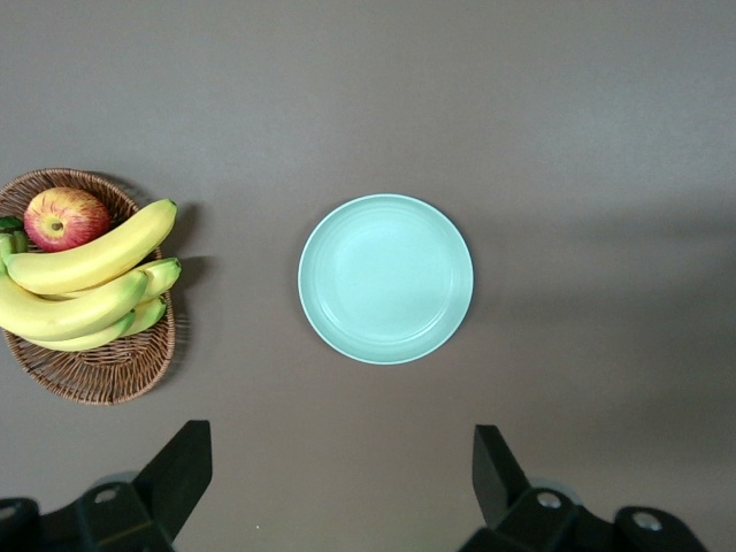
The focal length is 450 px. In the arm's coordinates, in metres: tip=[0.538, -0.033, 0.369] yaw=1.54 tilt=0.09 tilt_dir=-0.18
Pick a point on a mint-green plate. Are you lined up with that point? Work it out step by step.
Mint-green plate: at (384, 265)
Going straight down, the gripper lands at: (367, 277)
Gap right in the image ≈ 0.021 m
Gap up in the image ≈ 0.016 m
Image right, in the arm's axes = (cos(yaw), sin(yaw)) = (cos(1.54), sin(1.54)) = (0.031, 1.000)
Image up, in the arm's axes = (-sin(yaw), cos(yaw)) = (-1.000, 0.031)
Move = gap right · image right + gap up · image up = 0.021 · (0.031, 1.000) + 0.016 · (-1.000, 0.031) = (-0.015, 0.021) m
New position = tip + move = (0.538, -0.033) + (-0.015, 0.021) = (0.523, -0.012) m
Distance to move = √((-0.015)² + 0.021²) = 0.026 m
Lined up (within 0.02 m)? 0.026 ≥ 0.02, so no
